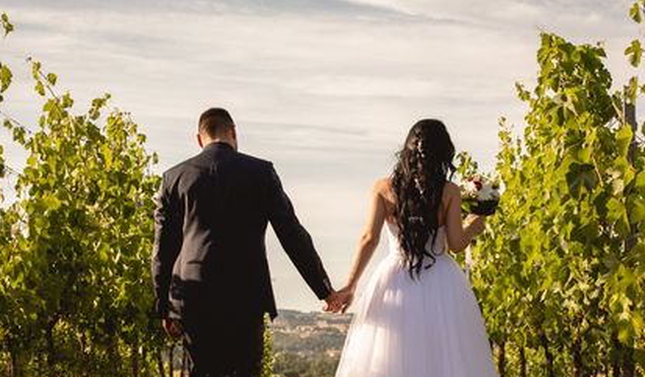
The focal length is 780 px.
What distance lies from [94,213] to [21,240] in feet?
3.87

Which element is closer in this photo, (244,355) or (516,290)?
(244,355)

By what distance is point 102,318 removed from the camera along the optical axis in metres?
9.14

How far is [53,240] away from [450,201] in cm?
400

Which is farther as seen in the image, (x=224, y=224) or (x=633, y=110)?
(x=633, y=110)

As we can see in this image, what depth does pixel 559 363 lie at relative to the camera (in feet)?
32.2

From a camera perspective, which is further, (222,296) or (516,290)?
(516,290)

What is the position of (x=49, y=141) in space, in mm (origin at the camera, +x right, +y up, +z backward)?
(-2766, 459, -8000)

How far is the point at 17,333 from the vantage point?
6610 millimetres

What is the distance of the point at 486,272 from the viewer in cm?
902

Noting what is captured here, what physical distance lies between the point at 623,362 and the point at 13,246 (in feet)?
18.5

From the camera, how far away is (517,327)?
7.62m

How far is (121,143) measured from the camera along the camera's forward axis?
10815 mm

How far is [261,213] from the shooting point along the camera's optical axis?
4751 millimetres

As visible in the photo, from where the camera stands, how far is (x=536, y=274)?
6659mm

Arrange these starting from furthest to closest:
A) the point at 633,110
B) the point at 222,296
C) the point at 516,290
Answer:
1. the point at 516,290
2. the point at 633,110
3. the point at 222,296

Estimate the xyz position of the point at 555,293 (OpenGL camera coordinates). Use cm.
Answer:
(181, -82, -597)

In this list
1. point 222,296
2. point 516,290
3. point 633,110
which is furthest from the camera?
point 516,290

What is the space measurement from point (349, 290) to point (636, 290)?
2003mm

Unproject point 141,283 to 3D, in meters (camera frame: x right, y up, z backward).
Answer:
(-2.25, -1.20, -9.64)

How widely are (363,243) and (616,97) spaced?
212cm

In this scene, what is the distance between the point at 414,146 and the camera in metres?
5.06

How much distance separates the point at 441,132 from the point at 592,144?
1.02 metres
